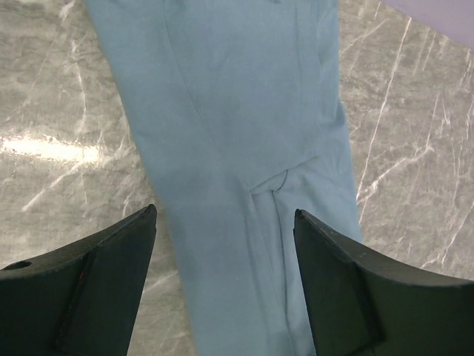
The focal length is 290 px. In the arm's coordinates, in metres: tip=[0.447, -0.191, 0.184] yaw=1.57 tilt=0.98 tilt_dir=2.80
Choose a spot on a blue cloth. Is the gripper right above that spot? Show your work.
Blue cloth: pixel (227, 83)
Going straight down, the gripper lands at: (161, 199)
Offset right in the picture ~ 0.070 m
Offset up in the picture ~ 0.129 m
Picture right, in the arm's axes = (cos(yaw), sin(yaw)) = (cos(1.57), sin(1.57)) = (0.001, 1.000)
Picture up, in the arm's axes = (-sin(yaw), cos(yaw)) = (-1.000, 0.001)
Move = offset right * picture right + offset up * picture up = 0.070 * (0.001, 1.000) + 0.129 * (-1.000, 0.001) = (-0.129, 0.070) m
Goal = tip + move = (0.447, -0.191) + (-0.129, 0.070) = (0.318, -0.121) m
Length of the move = sqrt((-0.129)**2 + 0.070**2) = 0.147 m
Lined up (within 0.02 m)? 0.147 >= 0.02, so no
